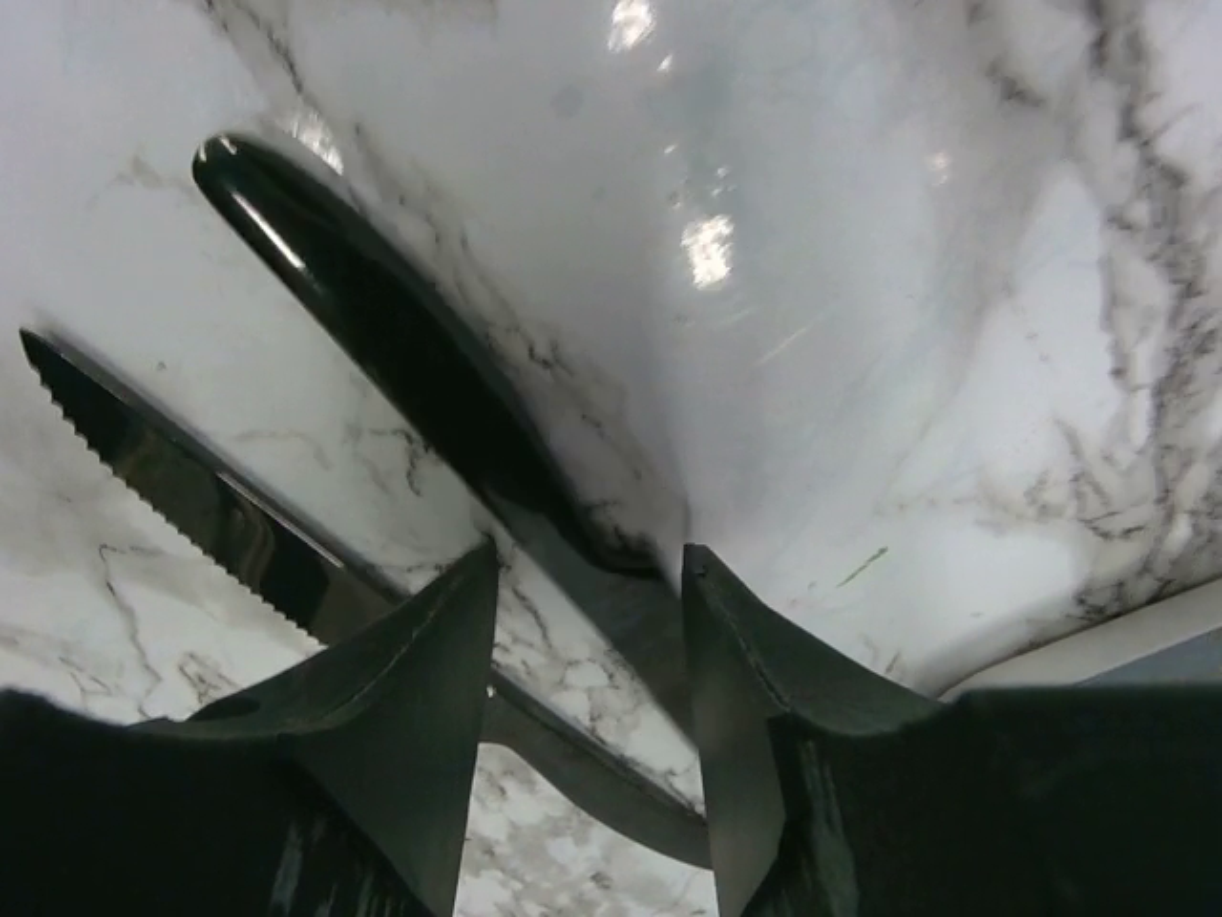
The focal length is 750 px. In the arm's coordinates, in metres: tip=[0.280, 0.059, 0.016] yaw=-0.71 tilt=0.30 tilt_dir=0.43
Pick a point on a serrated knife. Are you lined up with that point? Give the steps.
Serrated knife: pixel (270, 549)
Going straight down, the gripper lands at: (583, 548)
Gap right in the image ≈ -0.060 m
Gap up in the image ≈ 0.007 m
Image right, in the arm's axes = (cos(yaw), sin(yaw)) = (cos(-0.71), sin(-0.71)) = (0.758, -0.652)
Image up, in the arm's axes = (-sin(yaw), cos(yaw)) = (0.652, 0.758)
Move = gap right × image right + gap up × image up = -0.060 × (0.758, -0.652) + 0.007 × (0.652, 0.758) = (-0.041, 0.044) m
New position = tip + move = (0.280, 0.059) + (-0.041, 0.044) = (0.239, 0.103) m
Distance to move = √((-0.041)² + 0.044²) = 0.060 m
Lined up (within 0.02 m)? 0.060 ≥ 0.02, so no
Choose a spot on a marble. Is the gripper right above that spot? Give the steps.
Marble: pixel (837, 281)
Going straight down, the gripper lands at: (583, 548)
Gap right in the image ≈ 0.045 m
Gap up in the image ≈ 0.053 m
Image right, in the arm's axes = (cos(yaw), sin(yaw)) = (cos(-0.71), sin(-0.71)) = (0.758, -0.652)
Image up, in the arm's axes = (-sin(yaw), cos(yaw)) = (0.652, 0.758)
Move = gap right × image right + gap up × image up = 0.045 × (0.758, -0.652) + 0.053 × (0.652, 0.758) = (0.069, 0.011) m
New position = tip + move = (0.280, 0.059) + (0.069, 0.011) = (0.349, 0.070) m
Distance to move = √(0.069² + 0.011²) = 0.070 m
Lined up (within 0.02 m)? 0.070 ≥ 0.02, so no
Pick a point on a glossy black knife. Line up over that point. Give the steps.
Glossy black knife: pixel (350, 276)
Going straight down, the gripper lands at: (583, 548)
Gap right in the image ≈ -0.034 m
Gap up in the image ≈ 0.059 m
Image right, in the arm's axes = (cos(yaw), sin(yaw)) = (cos(-0.71), sin(-0.71)) = (0.758, -0.652)
Image up, in the arm's axes = (-sin(yaw), cos(yaw)) = (0.652, 0.758)
Move = gap right × image right + gap up × image up = -0.034 × (0.758, -0.652) + 0.059 × (0.652, 0.758) = (0.013, 0.067) m
New position = tip + move = (0.280, 0.059) + (0.013, 0.067) = (0.293, 0.126) m
Distance to move = √(0.013² + 0.067²) = 0.068 m
Lined up already (within 0.02 m)? 0.068 ≥ 0.02, so no
